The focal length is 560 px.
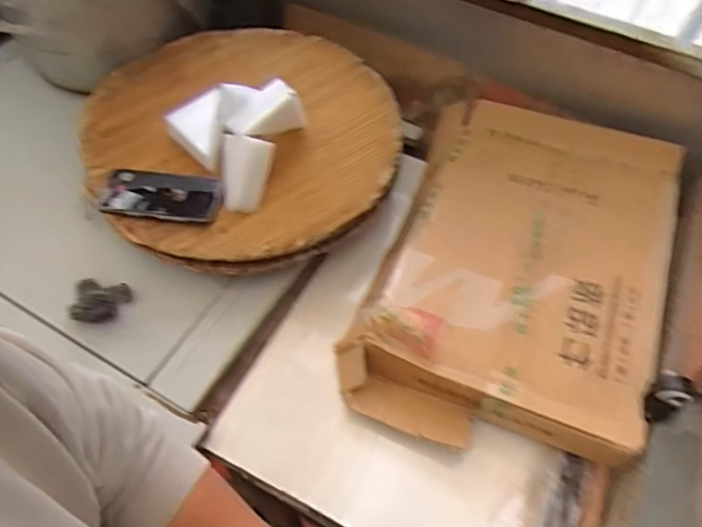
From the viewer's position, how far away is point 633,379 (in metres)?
0.656

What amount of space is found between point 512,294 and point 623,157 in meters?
0.315

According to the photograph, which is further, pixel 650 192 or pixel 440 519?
pixel 650 192

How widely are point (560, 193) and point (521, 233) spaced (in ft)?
0.338

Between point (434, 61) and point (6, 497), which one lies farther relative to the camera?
point (434, 61)

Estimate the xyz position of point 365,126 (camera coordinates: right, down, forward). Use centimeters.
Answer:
(2.2, -21.2, 87.1)

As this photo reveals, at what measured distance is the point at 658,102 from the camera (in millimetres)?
880

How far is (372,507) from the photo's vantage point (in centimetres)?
68.1

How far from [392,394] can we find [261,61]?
1.998ft

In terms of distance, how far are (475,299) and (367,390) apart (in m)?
0.184

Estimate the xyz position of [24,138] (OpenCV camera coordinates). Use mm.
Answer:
(-652, -250, 1124)

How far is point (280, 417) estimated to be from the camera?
0.710m

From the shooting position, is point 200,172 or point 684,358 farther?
point 200,172

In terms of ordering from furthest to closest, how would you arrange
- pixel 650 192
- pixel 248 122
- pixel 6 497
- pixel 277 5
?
pixel 277 5 → pixel 650 192 → pixel 248 122 → pixel 6 497

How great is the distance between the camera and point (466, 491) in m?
0.684

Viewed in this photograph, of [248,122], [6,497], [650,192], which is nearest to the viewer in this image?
[6,497]

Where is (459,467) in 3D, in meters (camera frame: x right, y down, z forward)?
(0.134, 0.253, 0.699)

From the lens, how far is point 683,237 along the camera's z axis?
0.817 metres

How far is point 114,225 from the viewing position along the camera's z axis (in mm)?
762

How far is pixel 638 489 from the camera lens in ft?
2.067

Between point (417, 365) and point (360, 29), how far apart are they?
67.7 centimetres

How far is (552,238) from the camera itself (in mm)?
808

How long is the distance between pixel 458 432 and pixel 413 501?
0.333 ft
